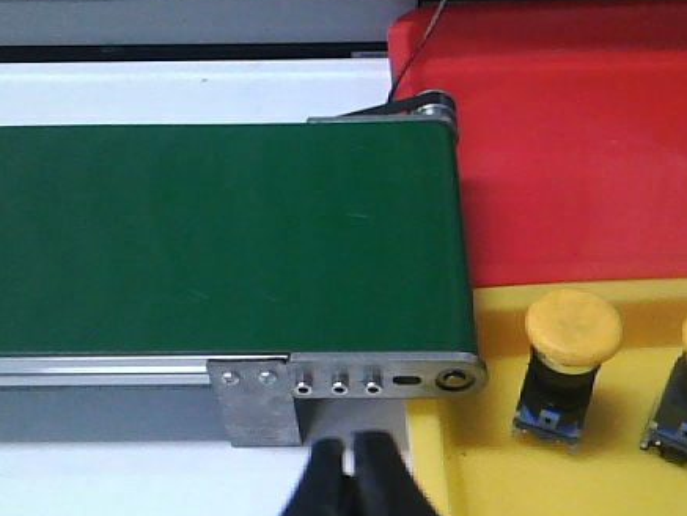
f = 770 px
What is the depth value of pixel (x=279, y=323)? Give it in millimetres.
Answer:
323 mm
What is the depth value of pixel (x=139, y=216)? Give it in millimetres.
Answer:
369 mm
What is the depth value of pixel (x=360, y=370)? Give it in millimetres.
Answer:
312 mm
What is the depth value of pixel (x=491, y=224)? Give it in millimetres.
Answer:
453 mm
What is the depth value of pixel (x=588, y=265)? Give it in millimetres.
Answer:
429 mm
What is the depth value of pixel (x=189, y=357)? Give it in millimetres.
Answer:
316 mm
